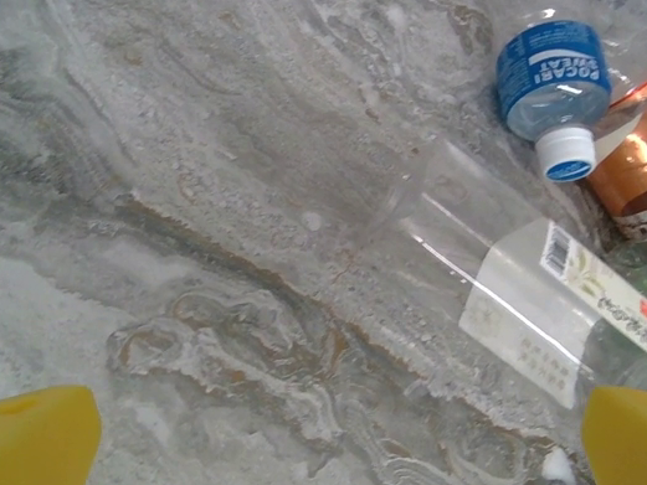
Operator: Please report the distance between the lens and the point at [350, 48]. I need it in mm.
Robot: roughly 299 millimeters
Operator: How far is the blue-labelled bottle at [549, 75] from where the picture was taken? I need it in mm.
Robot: roughly 278 millimeters
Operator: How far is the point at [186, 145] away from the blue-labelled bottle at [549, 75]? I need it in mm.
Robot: roughly 209 millimeters
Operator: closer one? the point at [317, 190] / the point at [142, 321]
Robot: the point at [142, 321]
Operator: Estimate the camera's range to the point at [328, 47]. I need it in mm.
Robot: roughly 293 millimeters
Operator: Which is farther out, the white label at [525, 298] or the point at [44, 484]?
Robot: the white label at [525, 298]
